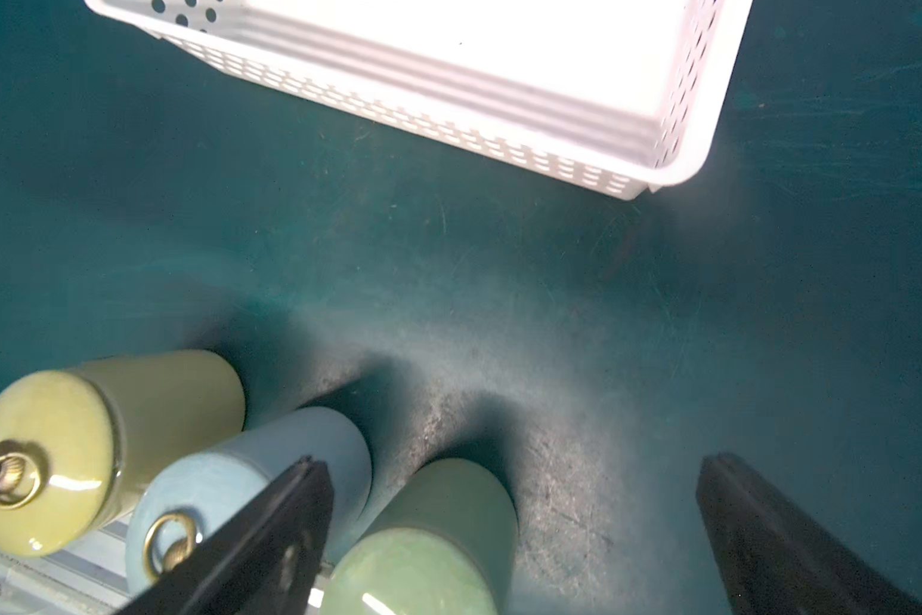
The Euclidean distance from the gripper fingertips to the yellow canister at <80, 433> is 22.4 cm.
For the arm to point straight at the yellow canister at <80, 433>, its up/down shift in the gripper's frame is 6.4 cm down.
